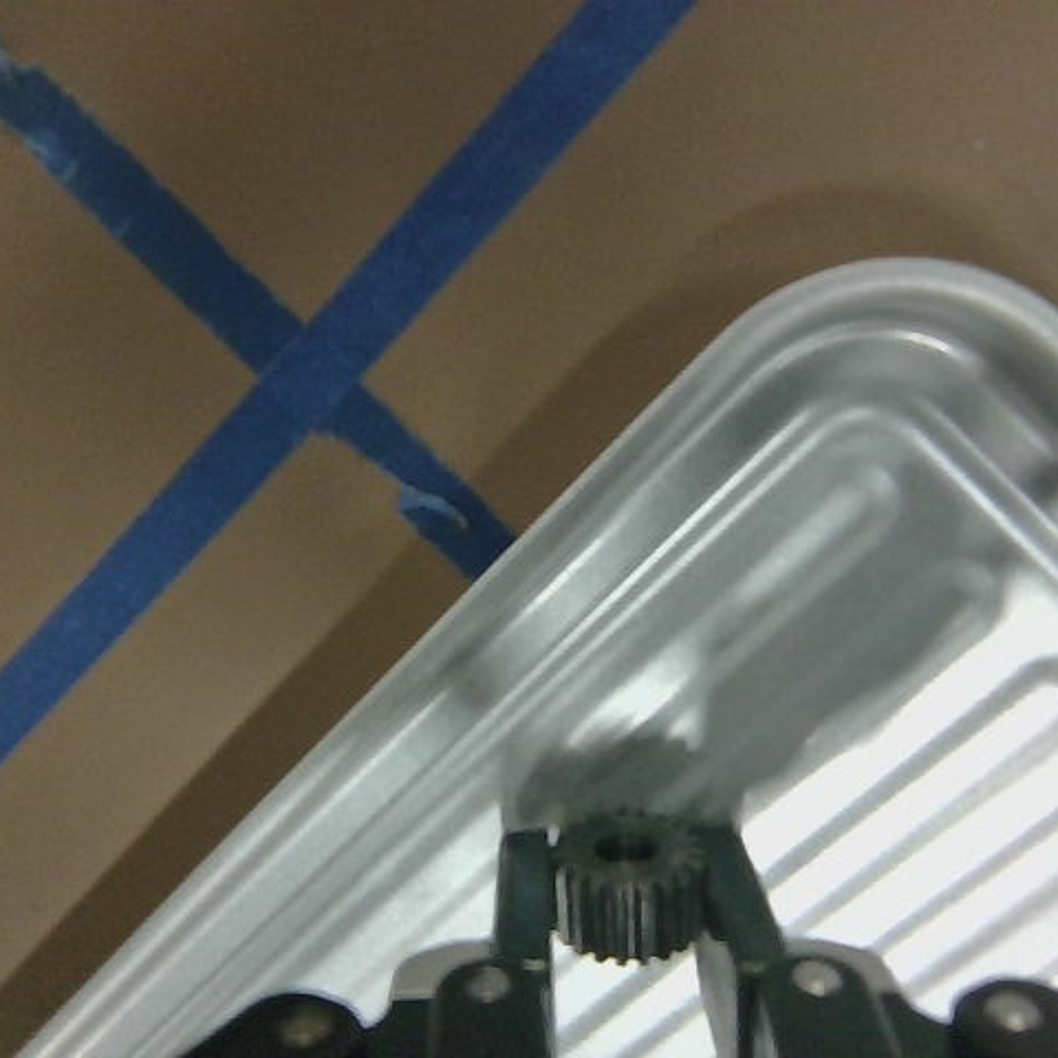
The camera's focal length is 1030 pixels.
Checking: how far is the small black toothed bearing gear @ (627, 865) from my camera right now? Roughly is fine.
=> 14 cm.
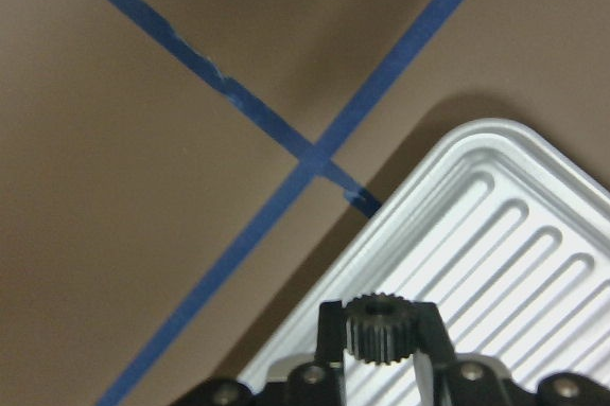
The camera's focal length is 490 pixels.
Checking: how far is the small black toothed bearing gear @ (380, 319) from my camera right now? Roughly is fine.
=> 14 cm.
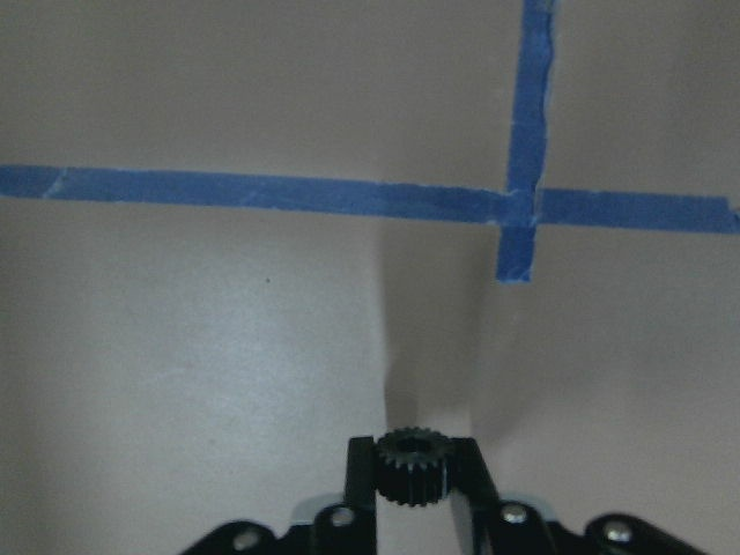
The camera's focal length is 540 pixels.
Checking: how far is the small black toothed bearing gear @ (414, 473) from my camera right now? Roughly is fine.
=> 13 cm.
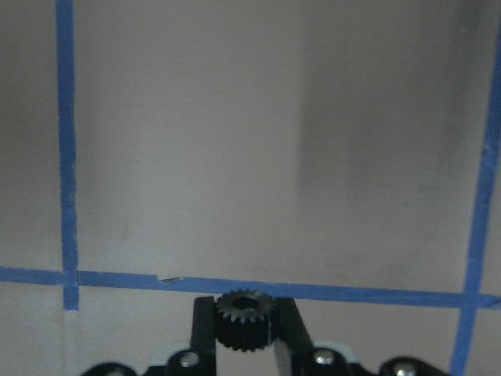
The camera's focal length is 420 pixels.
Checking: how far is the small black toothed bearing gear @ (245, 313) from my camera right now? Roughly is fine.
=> 14 cm.
